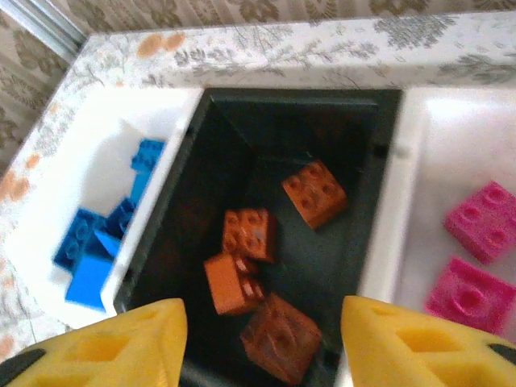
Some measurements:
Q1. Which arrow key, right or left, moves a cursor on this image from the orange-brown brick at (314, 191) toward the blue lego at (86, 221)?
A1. left

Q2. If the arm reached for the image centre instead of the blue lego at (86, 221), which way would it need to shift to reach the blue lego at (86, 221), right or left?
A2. left

